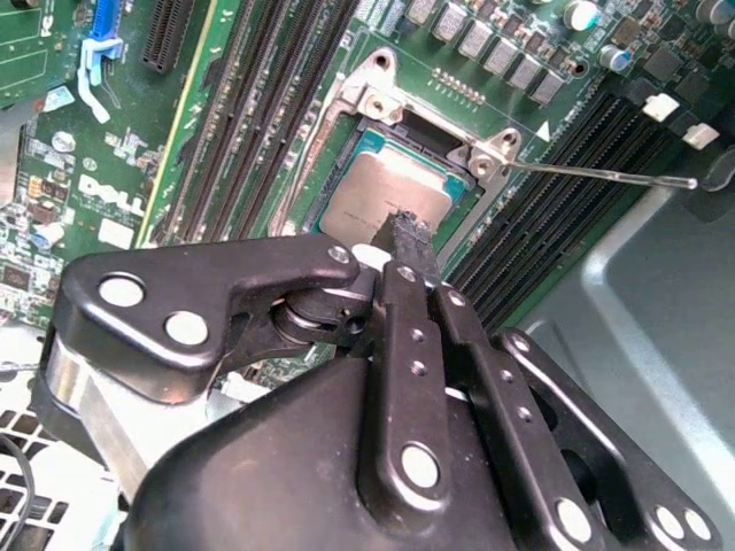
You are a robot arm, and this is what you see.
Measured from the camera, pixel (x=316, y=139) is 7 inches away.
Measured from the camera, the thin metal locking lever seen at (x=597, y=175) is 5 inches away.
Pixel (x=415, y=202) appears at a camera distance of 7 inches.
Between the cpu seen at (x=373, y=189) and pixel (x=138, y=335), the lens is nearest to pixel (x=138, y=335).
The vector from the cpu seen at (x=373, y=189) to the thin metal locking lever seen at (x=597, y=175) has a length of 3 inches.
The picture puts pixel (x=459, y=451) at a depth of 3 inches.
